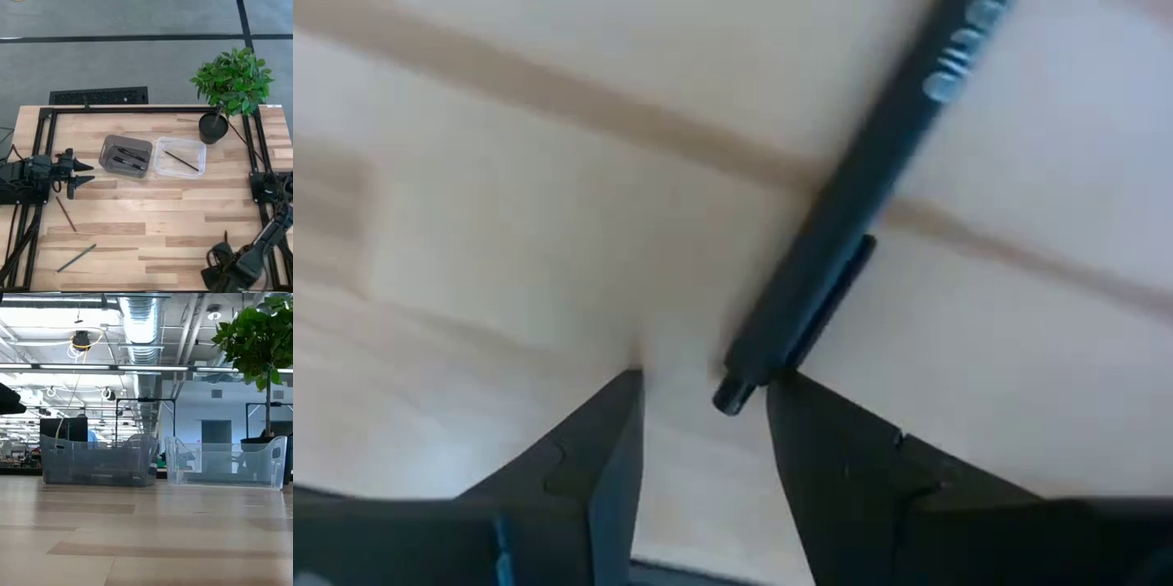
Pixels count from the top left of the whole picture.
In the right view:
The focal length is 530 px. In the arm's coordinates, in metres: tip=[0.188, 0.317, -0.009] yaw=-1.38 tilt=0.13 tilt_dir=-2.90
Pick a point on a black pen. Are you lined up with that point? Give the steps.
Black pen: at (849, 211)
Where the gripper would land: (705, 375)
Offset right in the picture: about 0.023 m
Offset up in the picture: about 0.037 m
Picture right, in the arm's axes = (cos(yaw), sin(yaw)) = (cos(-1.38), sin(-1.38)) = (0.190, -0.982)
Picture up, in the arm's axes = (-sin(yaw), cos(yaw)) = (0.982, 0.190)
Move = offset right * picture right + offset up * picture up = 0.023 * (0.190, -0.982) + 0.037 * (0.982, 0.190) = (0.041, -0.016) m
New position = tip + move = (0.188, 0.317) + (0.041, -0.016) = (0.229, 0.301) m
Length of the move = sqrt(0.041^2 + (-0.016)^2) = 0.044 m
Lined up (within 0.02 m)? 0.044 >= 0.02, so no
